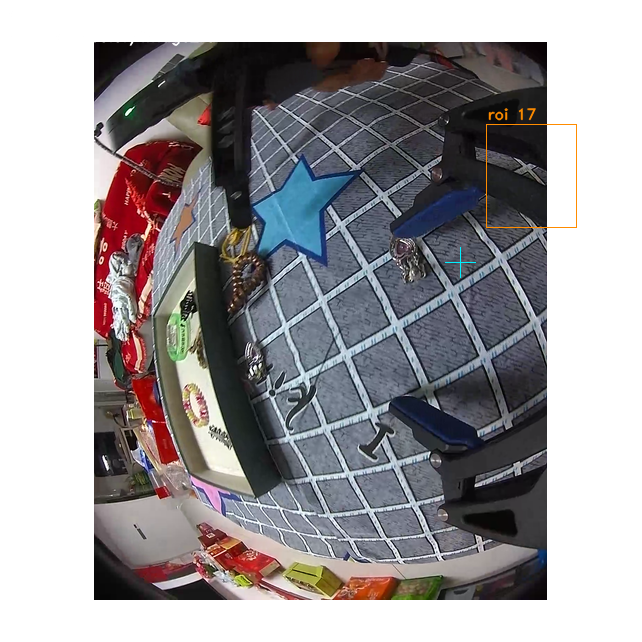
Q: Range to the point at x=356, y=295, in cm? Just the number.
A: 14.2
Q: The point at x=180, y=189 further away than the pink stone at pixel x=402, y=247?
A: yep
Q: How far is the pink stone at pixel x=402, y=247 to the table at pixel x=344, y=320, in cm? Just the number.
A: 6.2
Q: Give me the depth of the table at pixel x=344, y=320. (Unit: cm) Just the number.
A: 14.5
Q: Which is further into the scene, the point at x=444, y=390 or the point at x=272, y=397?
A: point at x=272, y=397
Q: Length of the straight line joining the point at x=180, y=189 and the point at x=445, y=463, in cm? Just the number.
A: 115.3
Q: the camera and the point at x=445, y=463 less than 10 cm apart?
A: yep
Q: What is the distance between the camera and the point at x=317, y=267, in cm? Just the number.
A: 15.9
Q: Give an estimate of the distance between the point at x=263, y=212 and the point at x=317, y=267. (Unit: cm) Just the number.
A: 10.5
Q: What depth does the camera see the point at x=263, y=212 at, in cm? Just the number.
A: 20.0
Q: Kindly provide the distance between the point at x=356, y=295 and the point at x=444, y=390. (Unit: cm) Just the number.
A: 8.3
